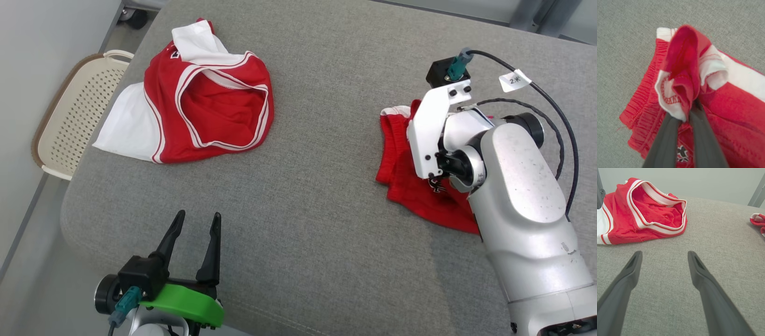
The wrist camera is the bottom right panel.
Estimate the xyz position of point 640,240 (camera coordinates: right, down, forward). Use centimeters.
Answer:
(-7.5, -2.1, 20.8)

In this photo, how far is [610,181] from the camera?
26.17 inches

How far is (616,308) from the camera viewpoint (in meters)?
0.059

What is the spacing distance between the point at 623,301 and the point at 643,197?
23.8 centimetres

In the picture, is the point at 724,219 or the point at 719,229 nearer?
the point at 719,229

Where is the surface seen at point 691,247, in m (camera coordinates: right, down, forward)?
(0.019, -0.008, 0.224)

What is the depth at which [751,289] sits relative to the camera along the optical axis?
19.0cm

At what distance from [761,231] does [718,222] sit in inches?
3.62

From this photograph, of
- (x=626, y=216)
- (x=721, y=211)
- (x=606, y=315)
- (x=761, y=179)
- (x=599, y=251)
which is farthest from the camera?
(x=761, y=179)

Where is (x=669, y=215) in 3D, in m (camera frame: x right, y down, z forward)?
(-0.026, -0.083, 0.254)

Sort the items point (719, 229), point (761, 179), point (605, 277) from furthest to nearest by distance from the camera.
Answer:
point (761, 179)
point (719, 229)
point (605, 277)

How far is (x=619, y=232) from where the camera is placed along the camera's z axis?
0.607ft

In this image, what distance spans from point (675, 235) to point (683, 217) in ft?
0.159

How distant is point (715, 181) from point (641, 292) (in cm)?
72.6

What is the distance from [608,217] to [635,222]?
79mm

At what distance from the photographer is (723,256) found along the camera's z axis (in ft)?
0.726

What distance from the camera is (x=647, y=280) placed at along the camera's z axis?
171 mm

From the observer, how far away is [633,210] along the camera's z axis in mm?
198

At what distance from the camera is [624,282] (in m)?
0.070

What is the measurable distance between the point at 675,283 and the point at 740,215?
284 millimetres

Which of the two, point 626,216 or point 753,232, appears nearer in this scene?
point 626,216

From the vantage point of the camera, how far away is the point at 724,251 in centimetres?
22.9

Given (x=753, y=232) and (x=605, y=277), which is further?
(x=753, y=232)
